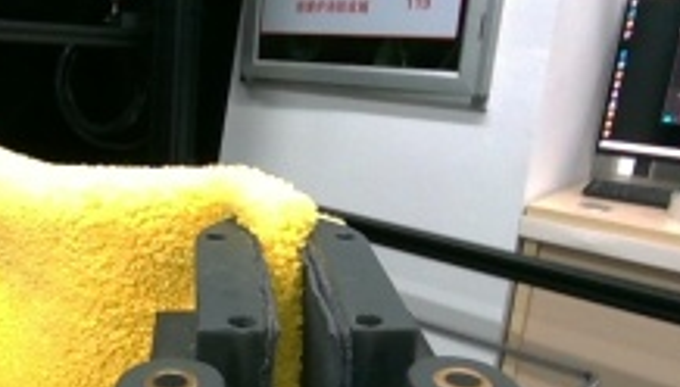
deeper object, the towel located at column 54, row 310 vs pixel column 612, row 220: pixel column 612, row 220
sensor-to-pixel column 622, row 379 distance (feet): 4.6
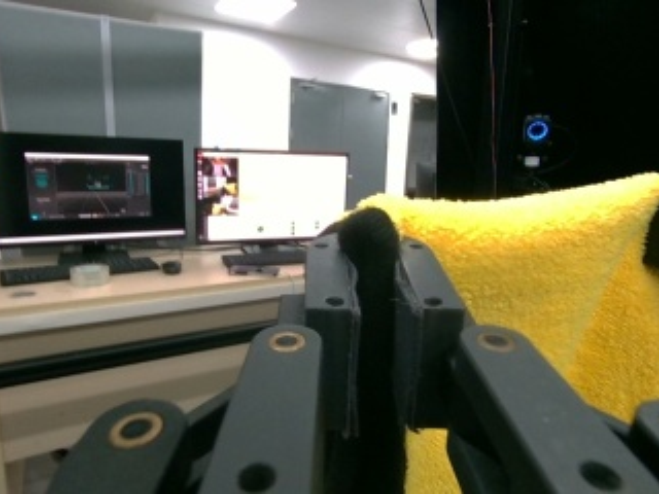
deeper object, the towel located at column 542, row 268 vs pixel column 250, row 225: pixel column 250, row 225
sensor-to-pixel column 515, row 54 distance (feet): 4.4
